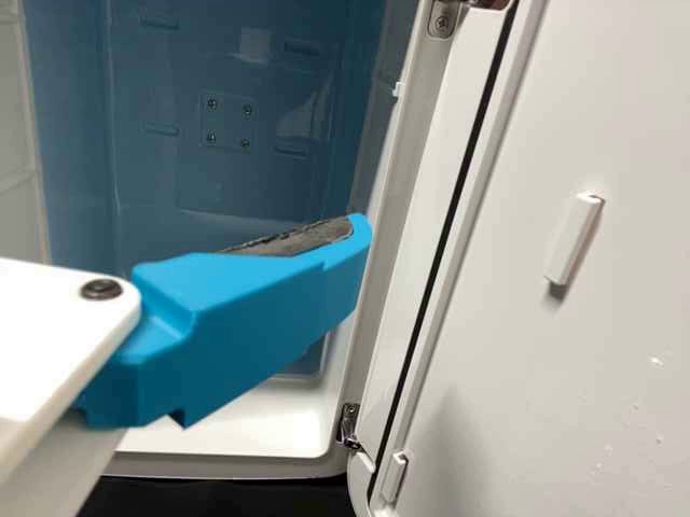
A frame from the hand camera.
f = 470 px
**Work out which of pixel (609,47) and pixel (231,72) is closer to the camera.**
pixel (609,47)

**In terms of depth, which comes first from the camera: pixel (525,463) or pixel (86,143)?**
pixel (525,463)

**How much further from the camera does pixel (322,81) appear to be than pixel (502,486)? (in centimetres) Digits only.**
21.0

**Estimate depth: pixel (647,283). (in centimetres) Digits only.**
15.0

